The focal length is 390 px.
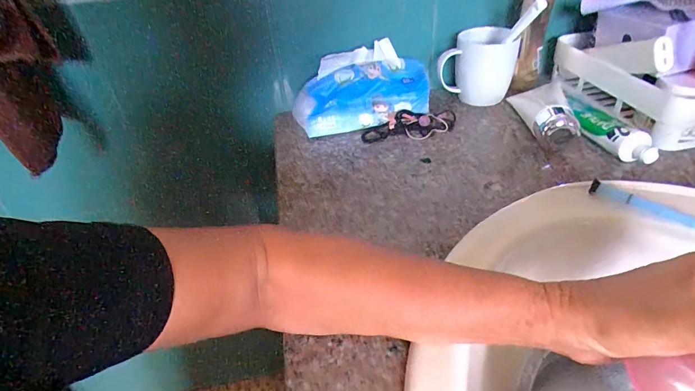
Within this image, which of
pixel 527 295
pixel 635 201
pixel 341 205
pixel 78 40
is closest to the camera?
pixel 527 295

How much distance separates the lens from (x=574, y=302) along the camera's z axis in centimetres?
22.4

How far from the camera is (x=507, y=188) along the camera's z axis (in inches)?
17.17

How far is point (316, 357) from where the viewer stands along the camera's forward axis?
0.988ft

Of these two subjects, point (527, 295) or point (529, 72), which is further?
point (529, 72)

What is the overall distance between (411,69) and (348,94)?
0.320 feet

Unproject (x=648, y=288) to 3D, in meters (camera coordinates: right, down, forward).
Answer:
(0.159, 0.049, 0.204)

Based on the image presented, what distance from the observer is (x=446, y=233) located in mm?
408

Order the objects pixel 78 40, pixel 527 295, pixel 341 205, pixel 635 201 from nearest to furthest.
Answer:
1. pixel 527 295
2. pixel 635 201
3. pixel 341 205
4. pixel 78 40

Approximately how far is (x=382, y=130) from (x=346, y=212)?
0.166 metres

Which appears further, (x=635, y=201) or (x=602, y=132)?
(x=602, y=132)

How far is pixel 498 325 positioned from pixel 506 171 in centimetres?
26.7

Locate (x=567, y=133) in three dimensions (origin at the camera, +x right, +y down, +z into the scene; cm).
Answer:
(26.4, -7.4, 46.3)

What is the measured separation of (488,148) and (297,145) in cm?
26.6

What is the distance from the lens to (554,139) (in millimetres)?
466

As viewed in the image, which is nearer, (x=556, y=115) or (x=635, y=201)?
(x=635, y=201)

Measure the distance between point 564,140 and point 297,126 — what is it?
0.351 metres

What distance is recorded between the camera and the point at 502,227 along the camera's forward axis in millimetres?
363

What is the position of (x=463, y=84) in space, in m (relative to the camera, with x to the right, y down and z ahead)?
(0.176, -0.169, 0.588)

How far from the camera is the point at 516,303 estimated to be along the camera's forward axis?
0.240 metres

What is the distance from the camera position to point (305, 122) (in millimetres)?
554

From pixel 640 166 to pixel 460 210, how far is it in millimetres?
217

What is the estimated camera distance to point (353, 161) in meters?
0.522
